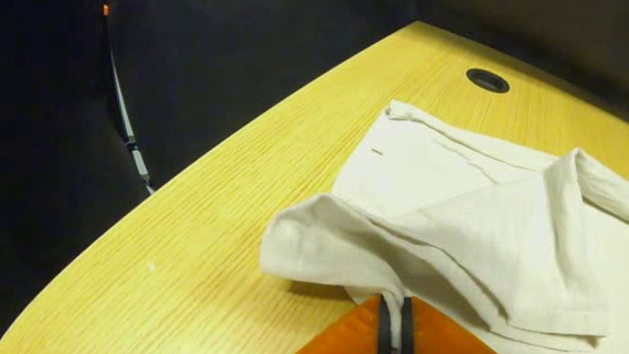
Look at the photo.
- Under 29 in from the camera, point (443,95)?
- Yes
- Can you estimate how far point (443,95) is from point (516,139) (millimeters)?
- Between point (516,139) and point (443,95), the distance is 90 mm.
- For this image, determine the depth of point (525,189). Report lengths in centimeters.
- The depth of point (525,189) is 20.6 cm.
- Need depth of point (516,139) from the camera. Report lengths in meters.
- Looking through the camera, point (516,139) is about 0.282 m away.
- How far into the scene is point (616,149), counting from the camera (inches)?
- Point (616,149) sits 11.2 in from the camera.
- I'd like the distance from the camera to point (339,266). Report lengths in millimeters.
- The z-distance from the camera to point (339,266) is 155 mm.
